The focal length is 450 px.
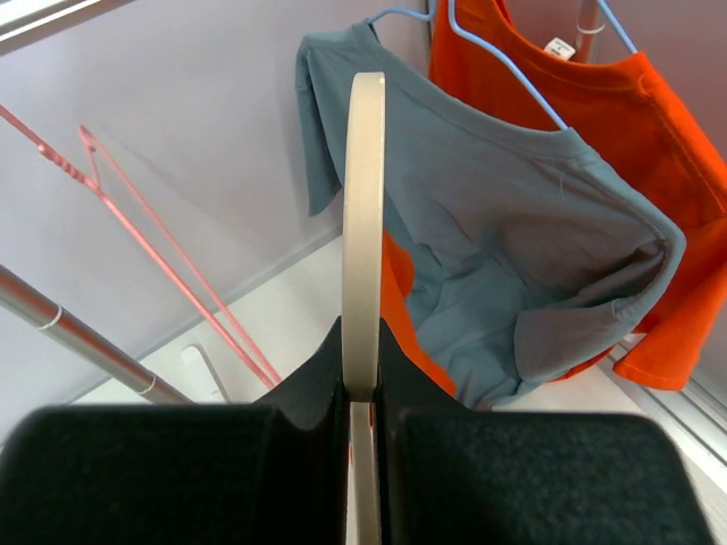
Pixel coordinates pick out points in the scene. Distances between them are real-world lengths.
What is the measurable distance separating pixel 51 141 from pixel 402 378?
53.6 centimetres

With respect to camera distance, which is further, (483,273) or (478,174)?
(483,273)

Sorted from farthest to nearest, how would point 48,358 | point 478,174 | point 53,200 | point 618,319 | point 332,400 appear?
1. point 48,358
2. point 53,200
3. point 478,174
4. point 618,319
5. point 332,400

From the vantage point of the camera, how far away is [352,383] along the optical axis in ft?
0.31

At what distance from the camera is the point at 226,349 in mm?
710

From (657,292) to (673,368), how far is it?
4.90 inches

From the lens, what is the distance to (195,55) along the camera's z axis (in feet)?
1.61

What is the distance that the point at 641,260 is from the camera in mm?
319

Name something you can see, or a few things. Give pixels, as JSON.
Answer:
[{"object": "cream hanger", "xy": [364, 204]}]

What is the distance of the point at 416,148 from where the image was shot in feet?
1.38

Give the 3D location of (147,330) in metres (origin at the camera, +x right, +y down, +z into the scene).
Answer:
(-0.363, 0.091, 0.723)

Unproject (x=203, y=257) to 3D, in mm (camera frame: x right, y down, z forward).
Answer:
(-256, -29, 687)

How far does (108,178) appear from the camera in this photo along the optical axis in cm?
52.9

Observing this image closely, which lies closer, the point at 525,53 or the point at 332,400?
the point at 332,400

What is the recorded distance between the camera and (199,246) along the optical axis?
0.67 meters

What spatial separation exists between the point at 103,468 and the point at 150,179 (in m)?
0.60

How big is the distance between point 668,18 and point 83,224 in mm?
635

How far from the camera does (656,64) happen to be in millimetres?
362
